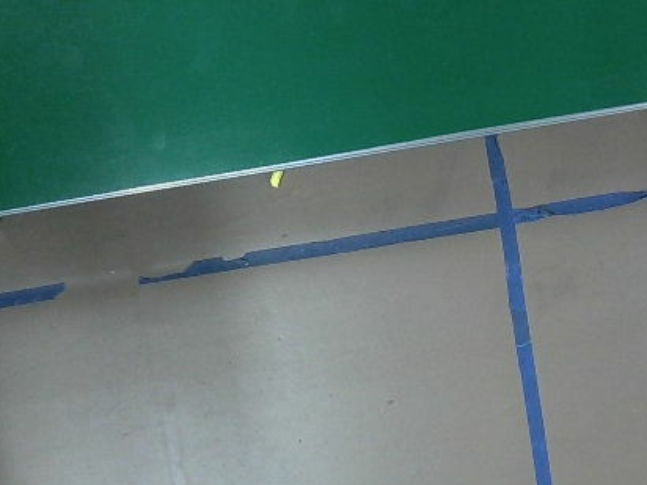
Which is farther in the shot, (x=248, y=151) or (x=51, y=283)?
(x=51, y=283)

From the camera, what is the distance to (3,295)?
0.517 m

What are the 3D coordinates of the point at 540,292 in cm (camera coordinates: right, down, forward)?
(14.3, 3.3, 46.9)

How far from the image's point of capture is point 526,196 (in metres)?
0.469

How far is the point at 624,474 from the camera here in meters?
0.464

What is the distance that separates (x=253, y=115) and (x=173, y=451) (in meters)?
0.241

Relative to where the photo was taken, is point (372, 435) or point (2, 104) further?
point (372, 435)

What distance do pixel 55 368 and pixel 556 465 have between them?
348 millimetres

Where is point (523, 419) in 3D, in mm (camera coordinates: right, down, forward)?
(133, 119, 472)

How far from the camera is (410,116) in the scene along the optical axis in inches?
15.94

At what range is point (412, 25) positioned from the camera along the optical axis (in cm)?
40.6

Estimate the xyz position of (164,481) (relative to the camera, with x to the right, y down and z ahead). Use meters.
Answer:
(-0.110, 0.165, 0.505)

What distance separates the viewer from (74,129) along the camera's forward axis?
0.430 metres

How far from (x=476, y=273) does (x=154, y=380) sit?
0.231 meters

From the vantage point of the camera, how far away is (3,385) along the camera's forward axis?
51.8cm

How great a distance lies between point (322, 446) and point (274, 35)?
26.7cm

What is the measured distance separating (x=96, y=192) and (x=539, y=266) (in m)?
0.277

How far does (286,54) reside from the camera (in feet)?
1.361

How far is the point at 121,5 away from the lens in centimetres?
42.7

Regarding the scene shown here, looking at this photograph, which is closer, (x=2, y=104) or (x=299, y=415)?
(x=2, y=104)

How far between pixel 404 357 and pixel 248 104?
19.3 cm
